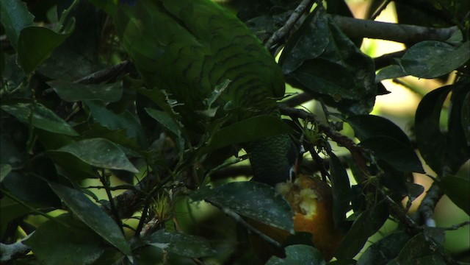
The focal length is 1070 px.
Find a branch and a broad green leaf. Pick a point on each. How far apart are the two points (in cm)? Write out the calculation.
Branch: pixel (391, 31), depth ≈ 97.6 cm
Broad green leaf: pixel (331, 68), depth ≈ 88.6 cm
Difference in the image plane ≈ 7.4 cm
Depth difference = 97.6 - 88.6 = 9.0 cm
Distance = √(difference in the image plane² + depth difference²) = √(7.4² + 9.0²) = 11.7 cm
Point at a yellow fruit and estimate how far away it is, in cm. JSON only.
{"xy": [305, 216], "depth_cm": 76.9}
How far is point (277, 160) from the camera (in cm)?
84.7
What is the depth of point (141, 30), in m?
0.916
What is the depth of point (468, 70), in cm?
85.5
